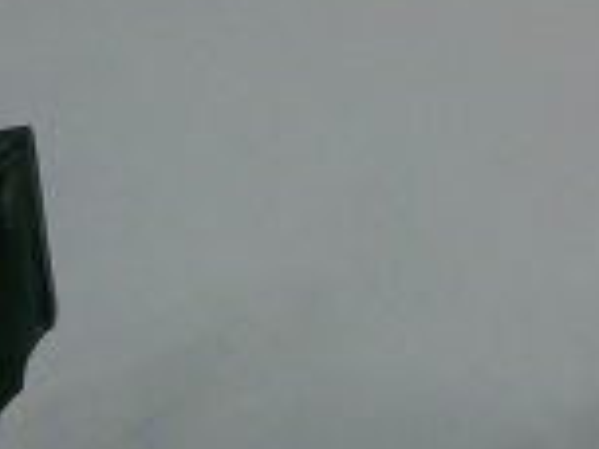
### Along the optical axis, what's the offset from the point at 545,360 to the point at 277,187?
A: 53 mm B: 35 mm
B

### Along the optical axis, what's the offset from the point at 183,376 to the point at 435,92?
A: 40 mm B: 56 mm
B

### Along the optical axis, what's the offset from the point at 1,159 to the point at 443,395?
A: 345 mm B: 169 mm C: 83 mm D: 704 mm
C

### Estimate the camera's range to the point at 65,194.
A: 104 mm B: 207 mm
B

